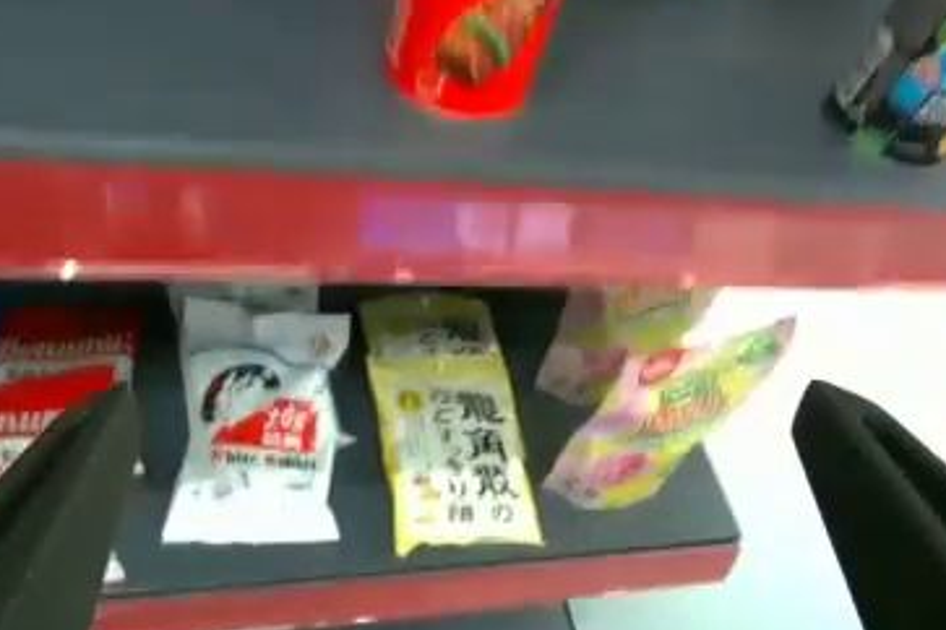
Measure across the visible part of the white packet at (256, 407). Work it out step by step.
Real span ≈ 19.6 cm
Edge pixels: (249, 542), (261, 315)
Span in the image = √((261 - 249)² + (542 - 315)²) = 227 px
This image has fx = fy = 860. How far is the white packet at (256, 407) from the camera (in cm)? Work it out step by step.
Distance from the camera = focal length × real span / span in the image = 860 × 19.6 / 227 = 74.3 cm
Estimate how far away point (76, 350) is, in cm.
74.7
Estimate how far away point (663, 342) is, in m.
0.81
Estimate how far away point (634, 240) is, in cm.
37.7
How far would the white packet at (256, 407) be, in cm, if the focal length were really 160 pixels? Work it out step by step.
Distance from the camera = focal length × real span / span in the image = 160 × 19.6 / 227 = 13.8 cm
